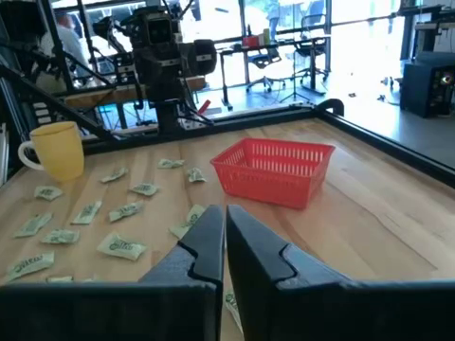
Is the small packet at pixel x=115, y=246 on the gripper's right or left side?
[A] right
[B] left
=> B
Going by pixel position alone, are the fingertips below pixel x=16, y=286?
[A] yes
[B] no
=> B
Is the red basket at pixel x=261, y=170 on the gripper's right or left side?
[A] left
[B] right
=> B
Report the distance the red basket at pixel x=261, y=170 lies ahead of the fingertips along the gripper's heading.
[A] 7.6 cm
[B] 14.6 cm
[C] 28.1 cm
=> C
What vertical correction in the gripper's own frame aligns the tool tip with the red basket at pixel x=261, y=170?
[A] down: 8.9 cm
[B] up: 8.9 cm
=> A
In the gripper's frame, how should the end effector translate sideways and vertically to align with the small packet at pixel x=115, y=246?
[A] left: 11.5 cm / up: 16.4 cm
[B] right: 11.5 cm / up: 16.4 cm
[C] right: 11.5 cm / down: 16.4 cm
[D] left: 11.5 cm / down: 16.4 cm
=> D
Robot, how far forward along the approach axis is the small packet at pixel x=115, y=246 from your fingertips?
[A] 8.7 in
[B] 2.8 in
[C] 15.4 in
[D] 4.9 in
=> A
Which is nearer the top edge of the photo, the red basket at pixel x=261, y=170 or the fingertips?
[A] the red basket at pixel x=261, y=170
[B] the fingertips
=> A
